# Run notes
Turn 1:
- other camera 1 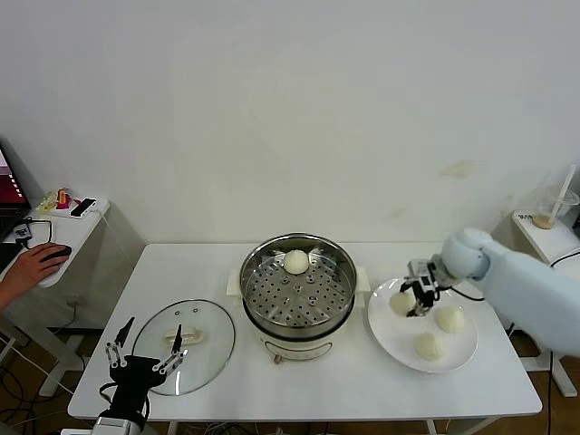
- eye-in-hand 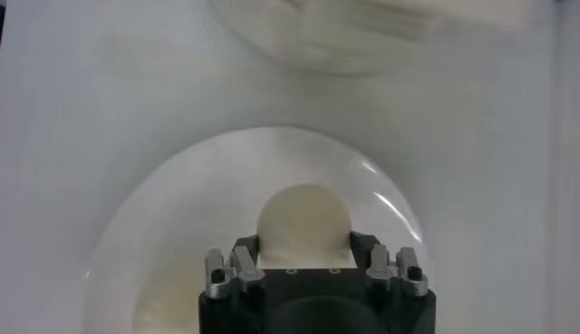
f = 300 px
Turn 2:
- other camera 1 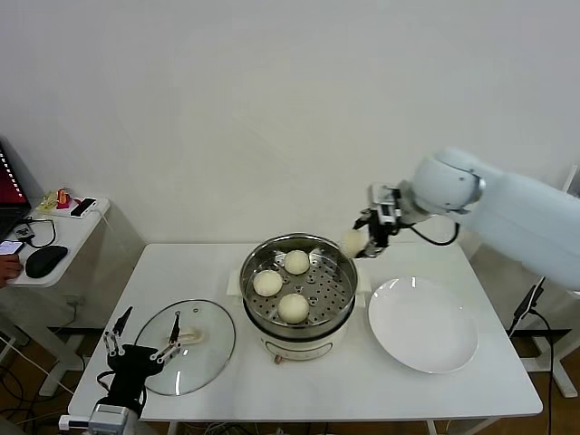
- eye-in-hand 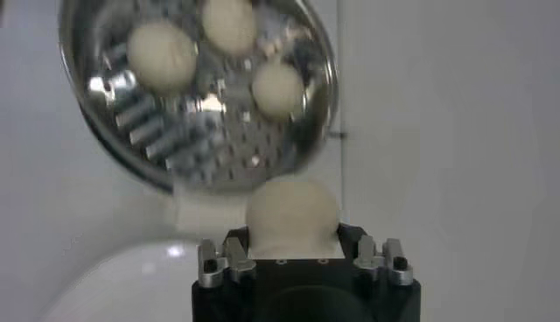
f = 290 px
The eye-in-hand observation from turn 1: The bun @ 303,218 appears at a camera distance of 22.5 centimeters.
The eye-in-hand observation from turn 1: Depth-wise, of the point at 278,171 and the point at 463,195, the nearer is the point at 278,171.
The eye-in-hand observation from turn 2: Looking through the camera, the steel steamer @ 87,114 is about 25.0 centimeters away.
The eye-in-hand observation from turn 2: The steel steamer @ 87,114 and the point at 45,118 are 23.3 centimeters apart.
